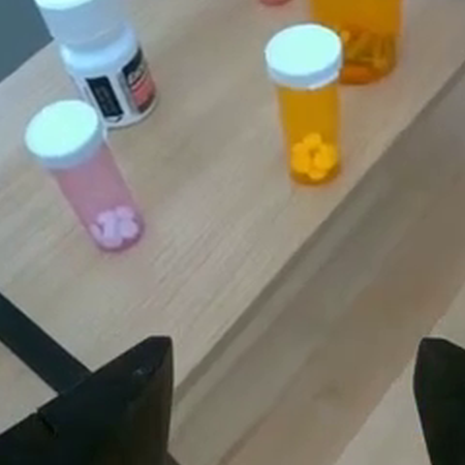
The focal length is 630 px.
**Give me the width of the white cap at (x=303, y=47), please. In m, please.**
0.026 metres

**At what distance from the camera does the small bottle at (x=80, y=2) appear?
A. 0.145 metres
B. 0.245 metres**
B.

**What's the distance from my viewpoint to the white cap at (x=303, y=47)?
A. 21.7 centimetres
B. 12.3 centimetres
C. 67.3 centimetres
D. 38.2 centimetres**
A.

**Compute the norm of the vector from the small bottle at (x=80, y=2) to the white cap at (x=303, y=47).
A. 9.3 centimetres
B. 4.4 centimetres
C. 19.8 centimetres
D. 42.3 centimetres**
A.

